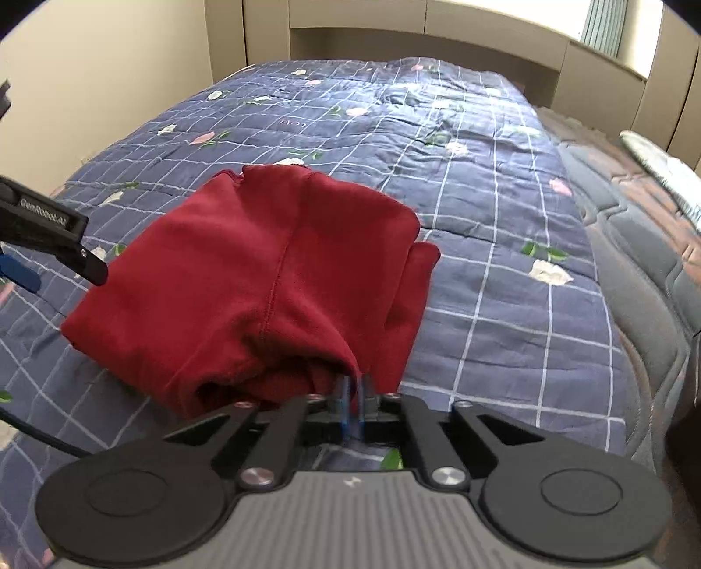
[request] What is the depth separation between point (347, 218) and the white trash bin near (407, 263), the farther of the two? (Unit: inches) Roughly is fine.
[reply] I can't tell, because I don't see any white trash bin.
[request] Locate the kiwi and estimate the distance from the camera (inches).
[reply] I don't see a kiwi.
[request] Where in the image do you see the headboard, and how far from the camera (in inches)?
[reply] (394, 26), 44 in
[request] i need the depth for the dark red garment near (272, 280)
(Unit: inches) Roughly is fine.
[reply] 8 in.
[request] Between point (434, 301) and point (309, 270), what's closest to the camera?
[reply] Point (309, 270).
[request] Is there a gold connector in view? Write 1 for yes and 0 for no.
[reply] 0
